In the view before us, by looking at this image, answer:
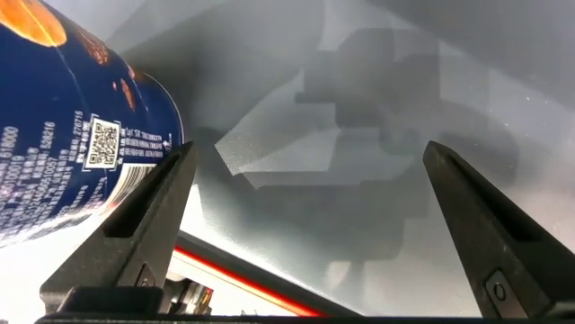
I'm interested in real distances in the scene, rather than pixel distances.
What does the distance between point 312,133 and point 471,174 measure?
69 millimetres

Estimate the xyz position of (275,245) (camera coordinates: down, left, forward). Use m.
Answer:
(0.038, 0.006, 0.139)

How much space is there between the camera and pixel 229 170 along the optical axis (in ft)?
0.459

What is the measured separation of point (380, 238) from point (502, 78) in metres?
0.103

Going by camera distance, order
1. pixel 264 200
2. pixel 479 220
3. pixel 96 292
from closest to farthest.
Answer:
pixel 96 292
pixel 479 220
pixel 264 200

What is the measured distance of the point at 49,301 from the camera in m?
0.062

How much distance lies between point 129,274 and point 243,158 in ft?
0.252

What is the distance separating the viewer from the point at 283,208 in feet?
0.461

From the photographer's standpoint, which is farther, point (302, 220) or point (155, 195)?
point (302, 220)

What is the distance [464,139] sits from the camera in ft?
0.488

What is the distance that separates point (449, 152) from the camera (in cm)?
11.3

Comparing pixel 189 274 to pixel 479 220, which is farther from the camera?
pixel 189 274

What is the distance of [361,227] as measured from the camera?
5.61 inches

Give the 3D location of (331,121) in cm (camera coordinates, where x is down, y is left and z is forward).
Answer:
(-2.0, -2.1, 14.5)

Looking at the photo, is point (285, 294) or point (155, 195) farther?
point (285, 294)

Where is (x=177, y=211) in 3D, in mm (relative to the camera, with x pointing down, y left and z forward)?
(17, 39, 105)

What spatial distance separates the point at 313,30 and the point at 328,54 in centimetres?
1.4

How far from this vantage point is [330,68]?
0.479 feet

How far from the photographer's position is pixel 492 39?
152 millimetres

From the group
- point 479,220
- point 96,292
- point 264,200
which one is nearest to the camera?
point 96,292

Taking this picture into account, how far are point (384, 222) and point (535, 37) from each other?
0.125 meters

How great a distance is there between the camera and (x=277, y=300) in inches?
5.50

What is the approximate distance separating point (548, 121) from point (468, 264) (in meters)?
0.109
